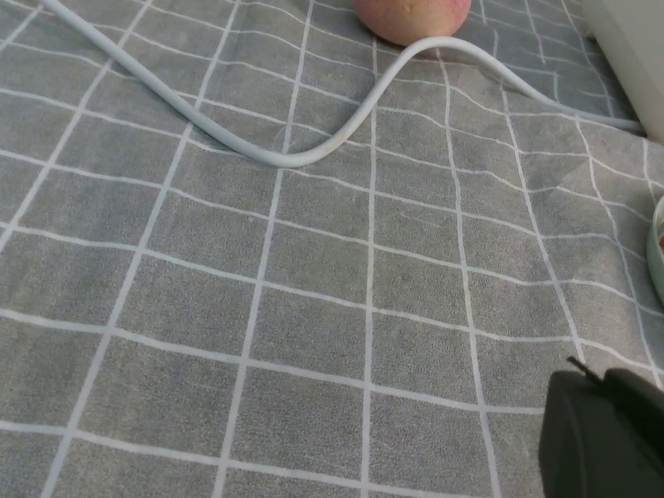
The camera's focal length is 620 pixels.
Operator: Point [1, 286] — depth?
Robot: 20.2 cm
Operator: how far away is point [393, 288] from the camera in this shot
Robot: 26.2 cm
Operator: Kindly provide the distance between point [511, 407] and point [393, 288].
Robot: 6.7 cm
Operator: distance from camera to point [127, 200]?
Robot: 24.4 cm
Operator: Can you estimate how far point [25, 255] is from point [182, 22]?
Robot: 17.9 cm
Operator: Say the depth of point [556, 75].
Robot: 44.8 cm
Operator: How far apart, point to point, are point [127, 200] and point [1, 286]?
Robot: 5.8 cm
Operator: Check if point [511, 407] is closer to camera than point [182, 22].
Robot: Yep
